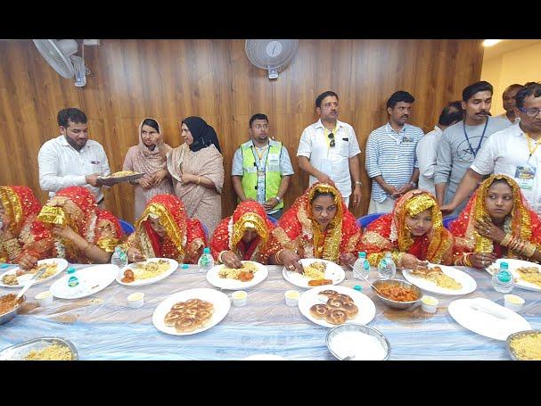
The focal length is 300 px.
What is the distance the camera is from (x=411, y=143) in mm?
3856

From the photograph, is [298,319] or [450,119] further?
[450,119]

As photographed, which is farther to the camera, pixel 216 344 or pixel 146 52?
pixel 146 52

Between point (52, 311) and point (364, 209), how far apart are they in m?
4.09

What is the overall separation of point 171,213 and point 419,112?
3.74 meters

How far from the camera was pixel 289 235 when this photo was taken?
2.47m

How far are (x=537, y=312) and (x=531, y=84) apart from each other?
2.07 metres

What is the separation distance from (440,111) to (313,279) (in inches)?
143

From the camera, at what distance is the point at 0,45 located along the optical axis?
169 inches

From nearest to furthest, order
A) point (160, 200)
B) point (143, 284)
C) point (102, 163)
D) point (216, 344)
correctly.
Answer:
point (216, 344) → point (143, 284) → point (160, 200) → point (102, 163)

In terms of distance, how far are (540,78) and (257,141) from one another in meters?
6.64

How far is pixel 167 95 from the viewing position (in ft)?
14.0

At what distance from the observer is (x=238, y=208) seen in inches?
98.7

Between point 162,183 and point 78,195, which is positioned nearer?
point 78,195

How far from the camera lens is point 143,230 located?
2477 millimetres

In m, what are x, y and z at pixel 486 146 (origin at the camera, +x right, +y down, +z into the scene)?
(1.98, -0.52, 2.74)

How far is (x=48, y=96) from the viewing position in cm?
442

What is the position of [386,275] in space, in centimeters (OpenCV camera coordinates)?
(76, 47, 196)

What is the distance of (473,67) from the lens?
4126 millimetres

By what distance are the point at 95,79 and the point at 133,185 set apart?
1.58 meters

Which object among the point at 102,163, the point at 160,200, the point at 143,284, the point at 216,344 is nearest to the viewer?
the point at 216,344

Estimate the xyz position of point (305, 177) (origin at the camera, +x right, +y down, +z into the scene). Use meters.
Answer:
(0.52, -0.39, 4.49)

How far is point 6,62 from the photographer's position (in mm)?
4355
